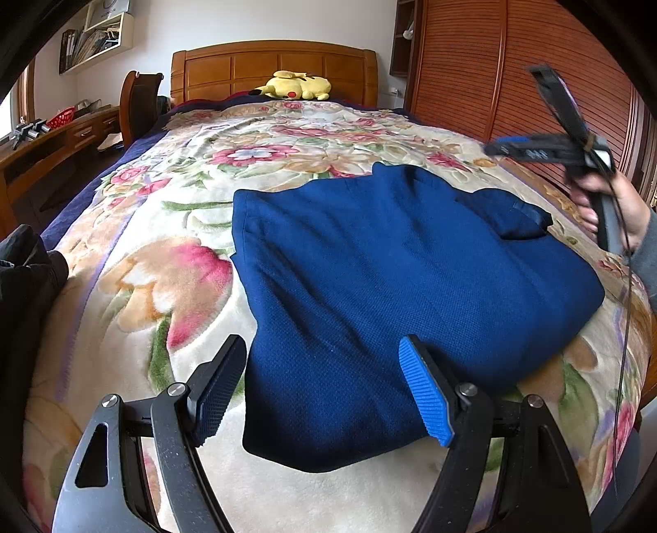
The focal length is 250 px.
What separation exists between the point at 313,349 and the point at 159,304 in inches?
5.96

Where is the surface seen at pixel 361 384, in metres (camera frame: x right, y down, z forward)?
(0.018, 0.048, 0.104)

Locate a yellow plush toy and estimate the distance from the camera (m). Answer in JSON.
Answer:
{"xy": [296, 86], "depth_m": 1.180}

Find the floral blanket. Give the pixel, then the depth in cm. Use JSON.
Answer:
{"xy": [173, 263], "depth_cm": 22.2}

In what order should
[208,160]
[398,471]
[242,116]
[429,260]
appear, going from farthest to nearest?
[242,116]
[208,160]
[429,260]
[398,471]

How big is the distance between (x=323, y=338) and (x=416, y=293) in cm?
6.3

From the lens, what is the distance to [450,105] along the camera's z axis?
1013 mm

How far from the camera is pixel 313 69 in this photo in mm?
1267

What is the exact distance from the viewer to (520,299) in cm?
12.3

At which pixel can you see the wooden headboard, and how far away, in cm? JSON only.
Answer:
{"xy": [230, 70], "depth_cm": 111.7}

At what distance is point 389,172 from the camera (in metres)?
0.258

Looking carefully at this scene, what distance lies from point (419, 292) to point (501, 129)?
1.163m

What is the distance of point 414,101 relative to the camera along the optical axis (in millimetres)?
1276

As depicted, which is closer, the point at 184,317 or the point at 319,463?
the point at 319,463

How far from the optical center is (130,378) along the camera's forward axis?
5.17 inches

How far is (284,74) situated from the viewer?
1.158 meters

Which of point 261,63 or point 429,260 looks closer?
point 429,260

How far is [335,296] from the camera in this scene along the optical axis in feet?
0.476

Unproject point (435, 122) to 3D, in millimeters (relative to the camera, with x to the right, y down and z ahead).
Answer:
(659, -890, 1168)
